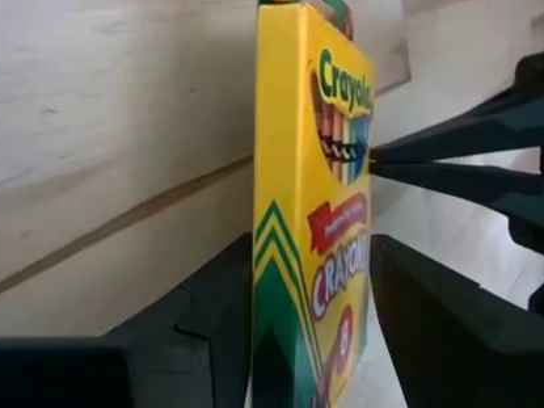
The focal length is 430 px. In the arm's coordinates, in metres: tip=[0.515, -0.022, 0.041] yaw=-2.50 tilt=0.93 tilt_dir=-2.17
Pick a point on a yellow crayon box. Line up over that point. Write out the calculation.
Yellow crayon box: pixel (313, 67)
Where the gripper would land: (317, 249)
Error right in the picture: about -0.019 m
Error up in the picture: about 0.043 m
Picture right, in the arm's axes = (cos(yaw), sin(yaw)) = (cos(-2.50), sin(-2.50)) = (-0.801, -0.598)
Picture up, in the arm's axes = (-sin(yaw), cos(yaw)) = (0.598, -0.801)
Move = error right * picture right + error up * picture up = -0.019 * (-0.801, -0.598) + 0.043 * (0.598, -0.801) = (0.041, -0.023) m
Target = tip + move = (0.515, -0.022) + (0.041, -0.023) = (0.556, -0.045) m
Length of the move = sqrt(0.041^2 + (-0.023)^2) = 0.047 m
Lined up before the move (within 0.02 m)? 0.047 >= 0.02, so no
